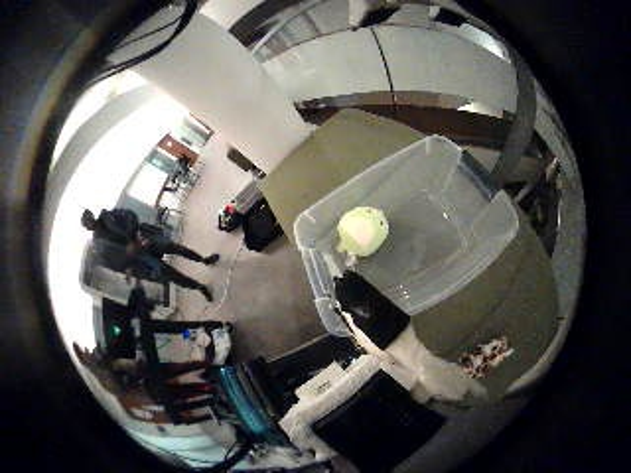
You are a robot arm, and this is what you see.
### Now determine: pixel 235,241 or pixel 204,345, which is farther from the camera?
pixel 235,241

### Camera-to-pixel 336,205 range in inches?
16.2

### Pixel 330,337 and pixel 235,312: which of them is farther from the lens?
pixel 235,312

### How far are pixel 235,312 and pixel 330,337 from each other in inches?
51.1

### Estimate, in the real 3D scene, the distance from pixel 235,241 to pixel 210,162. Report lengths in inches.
186.3

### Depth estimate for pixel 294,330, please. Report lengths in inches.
40.6

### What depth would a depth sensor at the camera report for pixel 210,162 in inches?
175.9

